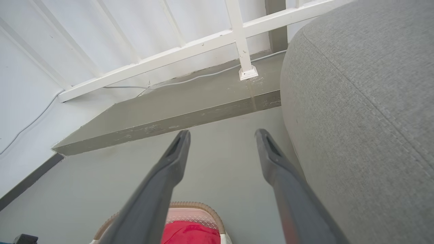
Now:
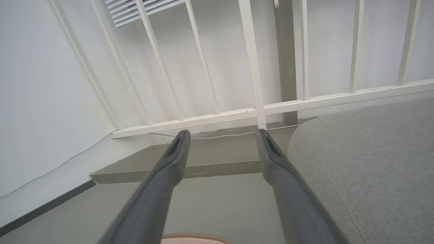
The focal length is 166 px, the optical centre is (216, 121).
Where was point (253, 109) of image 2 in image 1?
[230, 30]
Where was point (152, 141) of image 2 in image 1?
[115, 98]
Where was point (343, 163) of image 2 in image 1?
[397, 67]
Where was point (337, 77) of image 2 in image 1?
out of view
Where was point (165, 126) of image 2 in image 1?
[120, 75]
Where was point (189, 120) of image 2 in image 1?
[147, 60]
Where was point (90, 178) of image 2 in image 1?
[54, 152]
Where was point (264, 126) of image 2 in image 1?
[247, 55]
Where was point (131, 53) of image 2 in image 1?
out of view
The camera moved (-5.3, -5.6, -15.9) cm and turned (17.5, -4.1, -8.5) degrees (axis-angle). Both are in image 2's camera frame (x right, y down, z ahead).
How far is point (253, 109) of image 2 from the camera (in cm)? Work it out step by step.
In image 1: (230, 30)
Lens distortion: small
Without the rotation = (230, 30) rotated by (-17.5, 4.1, 8.5) degrees = (249, 91)
Disparity in y = 91 - 109 = -18 px
Pixels from centre = 91 - 121 = -30 px
Depth = (focal length · move down - pixels from centre · move ahead) / disparity = (166 · (-5.6) - (-30) · (-15.9)) / (-18) = (-929.6 - 477) / (-18) = -1406.6 / (-18) = 78.1 cm
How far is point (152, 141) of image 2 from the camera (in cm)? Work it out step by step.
In image 1: (115, 98)
Lens distortion: small
Without the rotation = (115, 98) rotated by (-17.5, 4.1, 8.5) degrees = (132, 136)
Disparity in x = 132 - 152 = -20 px
Pixels from centre = 132 - 216 = -84 px
Depth = (focal length · move right - pixels from centre · move ahead) / disparity = (166 · (-5.3) - (-84) · (-15.9)) / (-20) = (-879.8 - 1335.6) / (-20) = -2215.4 / (-20) = 110.8 cm
